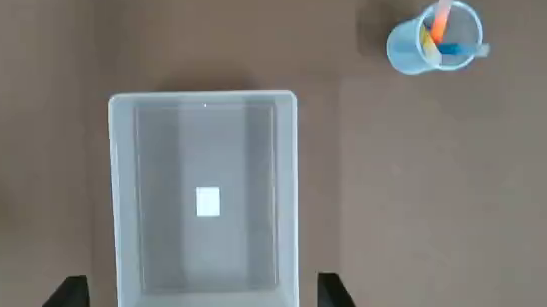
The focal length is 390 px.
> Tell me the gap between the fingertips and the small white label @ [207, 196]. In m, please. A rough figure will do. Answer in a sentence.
The small white label @ [207, 196] is located 0.44 m from the end effector's fingertips.
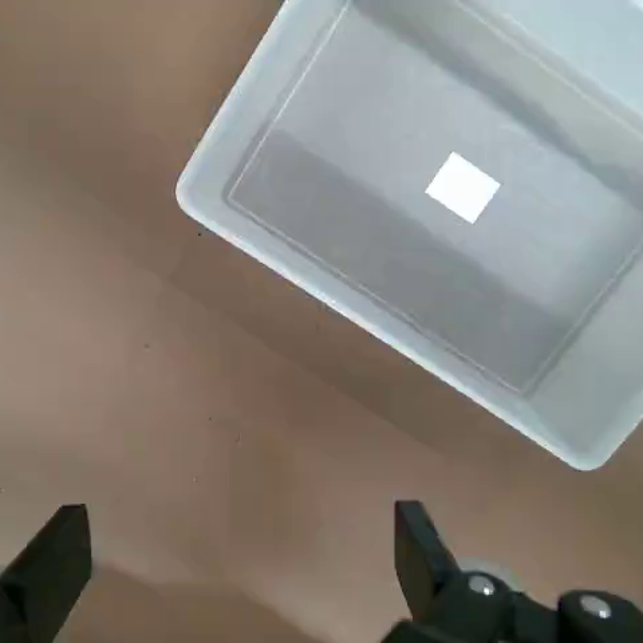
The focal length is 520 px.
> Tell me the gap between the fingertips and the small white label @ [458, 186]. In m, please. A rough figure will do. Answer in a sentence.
The small white label @ [458, 186] is located 0.32 m from the end effector's fingertips.
